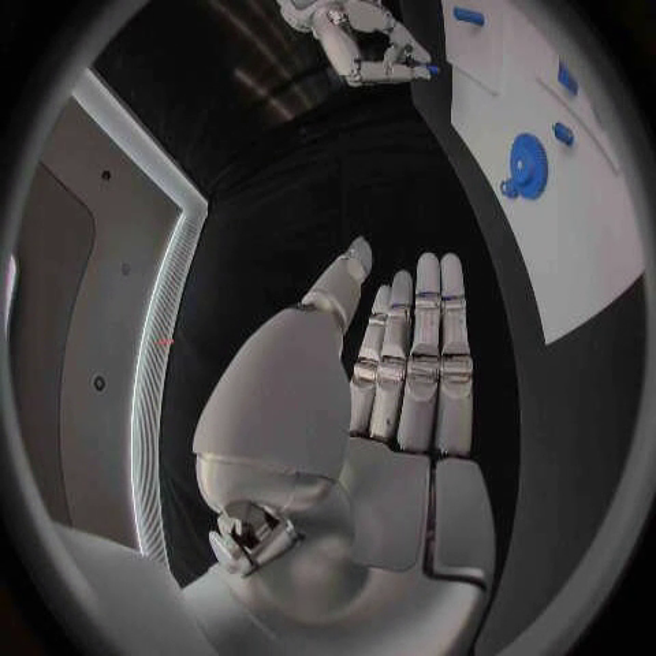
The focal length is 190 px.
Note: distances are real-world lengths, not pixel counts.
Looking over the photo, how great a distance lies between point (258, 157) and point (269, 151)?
0.416ft

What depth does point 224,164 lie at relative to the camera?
4.274ft

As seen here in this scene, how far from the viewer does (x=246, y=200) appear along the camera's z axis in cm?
128.5

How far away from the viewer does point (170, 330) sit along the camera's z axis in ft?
4.62

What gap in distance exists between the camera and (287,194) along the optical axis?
3.442ft

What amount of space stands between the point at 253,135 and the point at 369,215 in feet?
3.72

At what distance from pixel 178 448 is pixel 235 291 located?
115.1 centimetres

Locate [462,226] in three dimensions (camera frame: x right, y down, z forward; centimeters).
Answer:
(51.8, -31.8, 57.3)

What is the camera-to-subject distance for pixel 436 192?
25.31 inches

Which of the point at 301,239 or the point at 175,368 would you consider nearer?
the point at 301,239

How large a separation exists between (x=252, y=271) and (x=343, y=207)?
0.61m

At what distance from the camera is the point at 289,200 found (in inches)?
40.49

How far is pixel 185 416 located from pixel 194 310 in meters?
0.69

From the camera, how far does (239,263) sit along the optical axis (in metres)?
1.13

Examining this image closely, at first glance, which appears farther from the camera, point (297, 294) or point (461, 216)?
point (297, 294)

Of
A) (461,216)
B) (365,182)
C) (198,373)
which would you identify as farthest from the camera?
(198,373)

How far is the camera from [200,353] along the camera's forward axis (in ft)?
3.81

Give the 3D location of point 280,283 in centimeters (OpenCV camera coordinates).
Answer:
(-24.8, -18.1, 91.6)

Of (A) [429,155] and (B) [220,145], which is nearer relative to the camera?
(A) [429,155]

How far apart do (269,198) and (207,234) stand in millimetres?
893

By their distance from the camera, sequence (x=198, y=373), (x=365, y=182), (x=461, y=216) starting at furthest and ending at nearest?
(x=198, y=373) > (x=365, y=182) > (x=461, y=216)

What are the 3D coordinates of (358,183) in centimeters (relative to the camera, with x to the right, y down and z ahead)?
(14.6, -58.1, 82.4)

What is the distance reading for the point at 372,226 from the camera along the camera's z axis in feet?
2.45
